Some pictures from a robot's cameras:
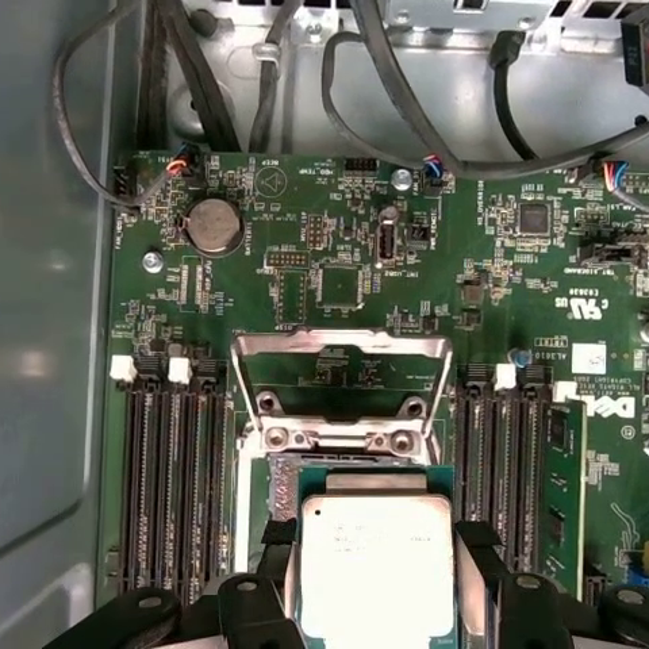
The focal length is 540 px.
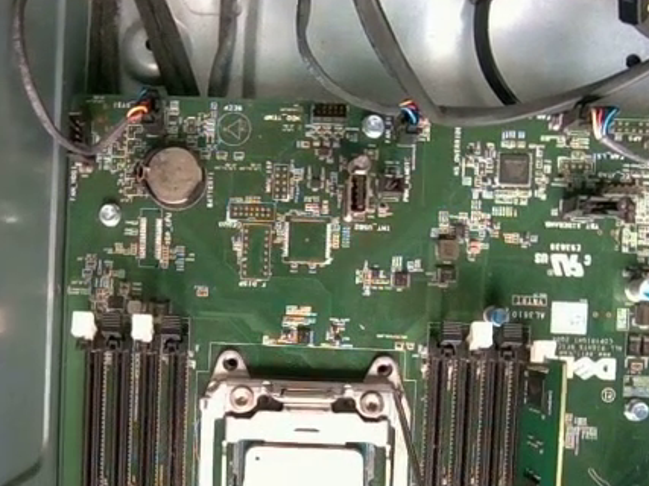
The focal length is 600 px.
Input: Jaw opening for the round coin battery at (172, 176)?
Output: 0.020 metres.
